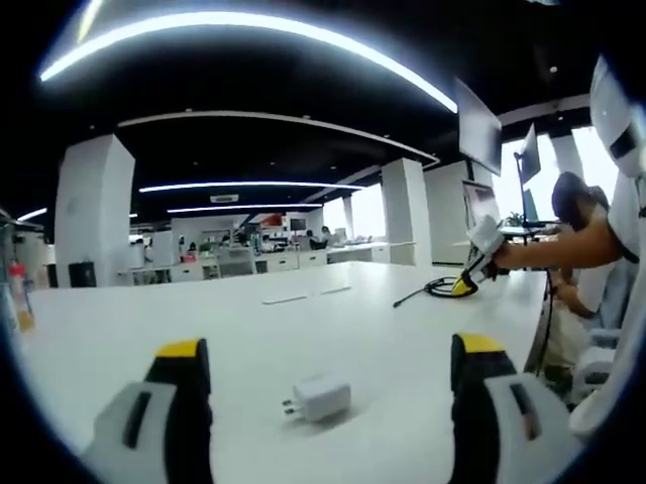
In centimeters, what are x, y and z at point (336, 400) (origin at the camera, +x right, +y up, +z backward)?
(0.8, -13.9, -14.6)

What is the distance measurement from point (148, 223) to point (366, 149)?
6.298 meters

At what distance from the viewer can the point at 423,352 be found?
23.9 cm

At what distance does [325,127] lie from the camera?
3.146 meters

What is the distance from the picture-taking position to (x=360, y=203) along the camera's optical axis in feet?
20.128

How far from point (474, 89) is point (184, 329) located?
3.630 metres

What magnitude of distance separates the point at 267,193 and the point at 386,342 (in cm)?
603.5

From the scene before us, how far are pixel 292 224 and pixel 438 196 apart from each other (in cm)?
409.0

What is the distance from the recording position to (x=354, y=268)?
3.425 ft

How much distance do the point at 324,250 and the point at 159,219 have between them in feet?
17.518

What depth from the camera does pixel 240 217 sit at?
5.963 m

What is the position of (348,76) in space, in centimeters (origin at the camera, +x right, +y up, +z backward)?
(26.4, 200.9, -200.6)

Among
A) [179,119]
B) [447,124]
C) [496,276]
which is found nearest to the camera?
[496,276]

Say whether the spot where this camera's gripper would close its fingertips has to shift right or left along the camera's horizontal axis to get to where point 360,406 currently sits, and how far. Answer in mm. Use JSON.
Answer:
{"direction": "right", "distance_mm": 35}

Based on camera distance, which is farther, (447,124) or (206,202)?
(206,202)

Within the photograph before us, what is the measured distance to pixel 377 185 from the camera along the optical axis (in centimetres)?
579.5

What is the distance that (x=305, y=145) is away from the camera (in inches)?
146.83

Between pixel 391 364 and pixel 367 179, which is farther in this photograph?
pixel 367 179

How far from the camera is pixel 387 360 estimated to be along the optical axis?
0.238m

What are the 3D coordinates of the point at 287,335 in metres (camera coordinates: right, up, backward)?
(-0.071, -0.168, -0.347)

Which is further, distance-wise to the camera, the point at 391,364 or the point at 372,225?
the point at 372,225

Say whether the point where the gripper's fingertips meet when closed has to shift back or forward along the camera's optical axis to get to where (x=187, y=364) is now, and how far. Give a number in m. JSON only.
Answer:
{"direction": "back", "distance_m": 0.058}

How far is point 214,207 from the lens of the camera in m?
5.564

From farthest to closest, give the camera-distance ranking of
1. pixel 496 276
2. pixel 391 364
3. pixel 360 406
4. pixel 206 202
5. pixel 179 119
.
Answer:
1. pixel 206 202
2. pixel 179 119
3. pixel 496 276
4. pixel 391 364
5. pixel 360 406

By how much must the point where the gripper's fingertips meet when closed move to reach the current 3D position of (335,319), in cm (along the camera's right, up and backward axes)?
(2.0, -11.0, -29.0)

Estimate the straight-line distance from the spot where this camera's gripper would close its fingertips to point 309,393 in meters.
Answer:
0.074

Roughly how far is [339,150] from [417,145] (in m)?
1.683
